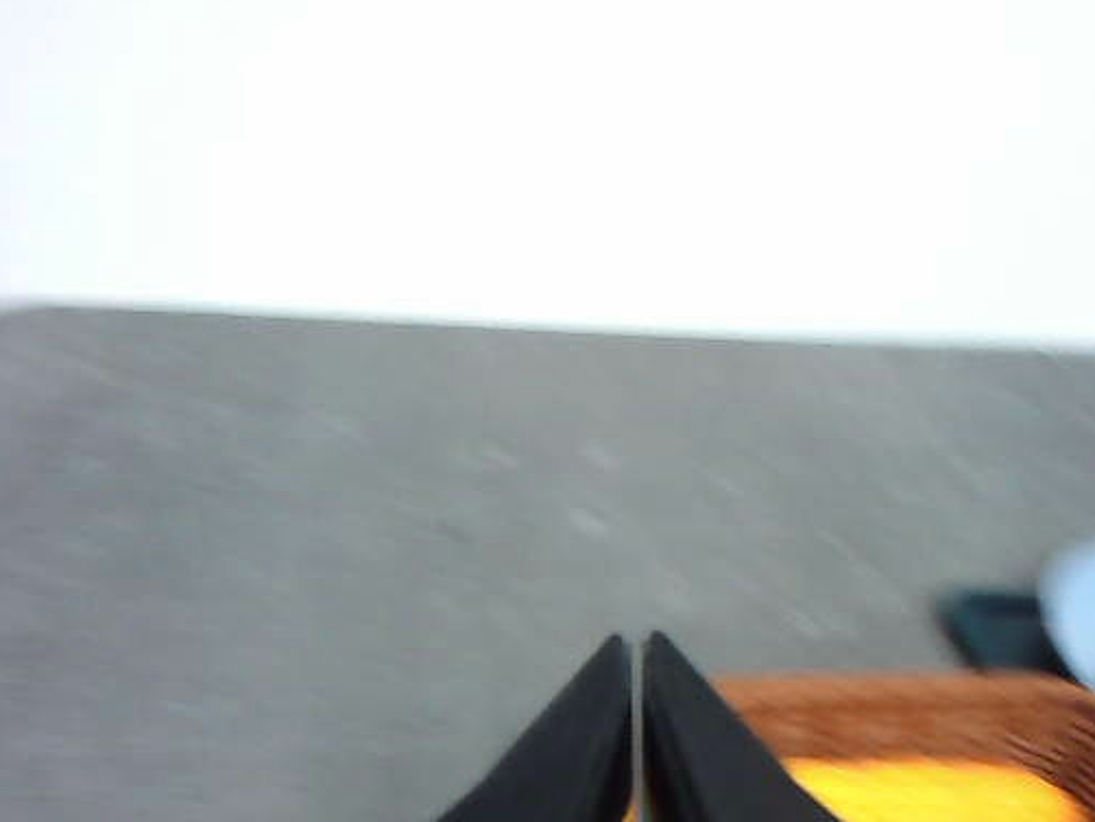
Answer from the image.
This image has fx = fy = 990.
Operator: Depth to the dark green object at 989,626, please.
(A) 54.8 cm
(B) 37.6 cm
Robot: A
